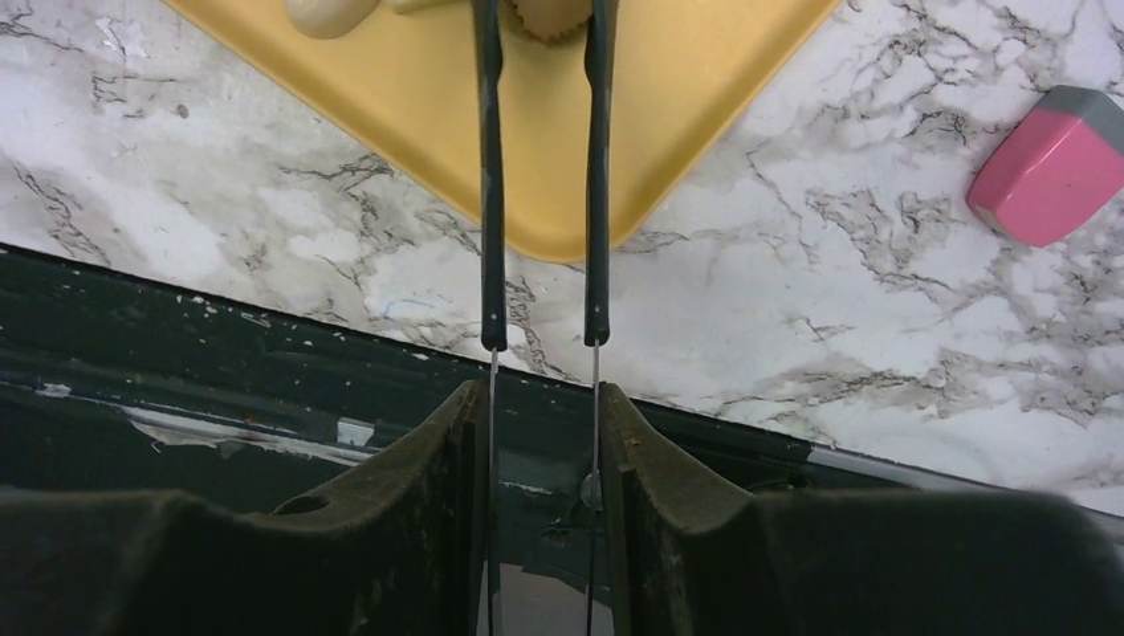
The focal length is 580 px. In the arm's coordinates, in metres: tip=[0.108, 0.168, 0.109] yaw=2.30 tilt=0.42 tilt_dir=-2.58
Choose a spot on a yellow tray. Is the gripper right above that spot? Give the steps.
Yellow tray: pixel (387, 78)
Where the gripper would land: (535, 260)
Gap right in the image ≈ -0.049 m
Gap up in the image ≈ 0.071 m
Image right, in the arm's axes = (cos(yaw), sin(yaw)) = (cos(2.30), sin(2.30)) = (-0.666, 0.746)
Image up, in the arm's axes = (-sin(yaw), cos(yaw)) = (-0.746, -0.666)
Move = gap right × image right + gap up × image up = -0.049 × (-0.666, 0.746) + 0.071 × (-0.746, -0.666) = (-0.020, -0.084) m
Goal = tip + move = (0.108, 0.168) + (-0.020, -0.084) = (0.088, 0.084) m
Length of the move = √((-0.020)² + (-0.084)²) = 0.086 m
Lined up (within 0.02 m)? 0.086 ≥ 0.02, so no
